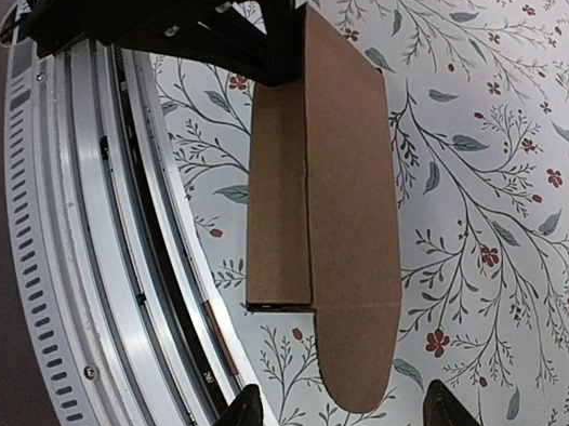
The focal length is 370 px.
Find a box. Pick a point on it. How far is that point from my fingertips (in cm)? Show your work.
Where the fingertips would meet: pixel (342, 399), depth ≈ 9.3 cm
Box: pixel (322, 228), depth ≈ 10.8 cm
Forward = object depth - fingertip depth = 10.8 - 9.3 = 1.5 cm
Right of the fingertips ≈ -0.6 cm
Down from the fingertips ≈ -4.7 cm
Distance = √(forward² + right² + down²) = √(1.5² + (-0.6)² + (-4.7)²) = 5.0 cm
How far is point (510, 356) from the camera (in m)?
0.237
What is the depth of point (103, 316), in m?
0.222
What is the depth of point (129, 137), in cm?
26.3
